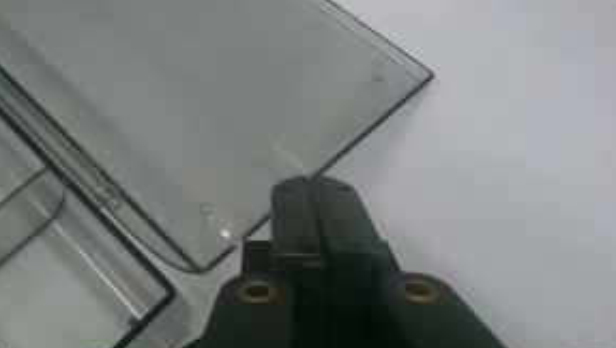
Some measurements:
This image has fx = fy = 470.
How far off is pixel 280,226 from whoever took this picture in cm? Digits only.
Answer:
8.5
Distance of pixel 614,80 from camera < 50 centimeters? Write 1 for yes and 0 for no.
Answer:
1
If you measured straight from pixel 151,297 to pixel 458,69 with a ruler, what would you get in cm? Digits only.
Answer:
14.7
